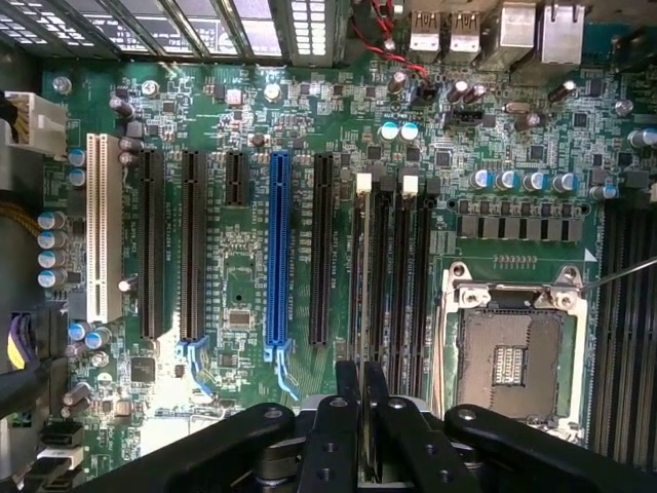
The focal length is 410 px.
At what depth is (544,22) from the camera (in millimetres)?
164

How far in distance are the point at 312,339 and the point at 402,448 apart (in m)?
0.111

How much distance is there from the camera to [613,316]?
0.653 feet

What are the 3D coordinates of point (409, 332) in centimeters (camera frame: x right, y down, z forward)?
(4.0, 4.0, 19.8)

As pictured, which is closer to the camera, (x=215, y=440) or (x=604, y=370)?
(x=215, y=440)

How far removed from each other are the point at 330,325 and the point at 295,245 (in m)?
0.043

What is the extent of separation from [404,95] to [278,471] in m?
0.168

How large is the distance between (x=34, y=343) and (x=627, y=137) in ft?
0.959

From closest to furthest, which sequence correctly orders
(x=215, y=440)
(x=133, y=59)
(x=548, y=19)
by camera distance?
(x=215, y=440) → (x=548, y=19) → (x=133, y=59)

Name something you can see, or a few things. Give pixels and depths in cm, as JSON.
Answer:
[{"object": "motherboard", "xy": [237, 267], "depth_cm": 19.8}, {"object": "open processor socket", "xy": [508, 359], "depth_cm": 20.0}, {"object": "ram", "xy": [361, 278], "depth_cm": 19.6}]

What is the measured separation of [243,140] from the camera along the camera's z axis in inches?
7.65

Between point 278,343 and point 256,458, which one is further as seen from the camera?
point 278,343

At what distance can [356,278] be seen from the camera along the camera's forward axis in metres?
0.197

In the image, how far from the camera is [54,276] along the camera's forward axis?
18.8cm

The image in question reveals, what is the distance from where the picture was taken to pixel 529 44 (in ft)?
0.545

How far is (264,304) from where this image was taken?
200mm

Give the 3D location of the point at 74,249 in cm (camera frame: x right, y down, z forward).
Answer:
(-12.3, -0.1, 19.5)

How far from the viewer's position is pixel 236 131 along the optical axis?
19.4cm
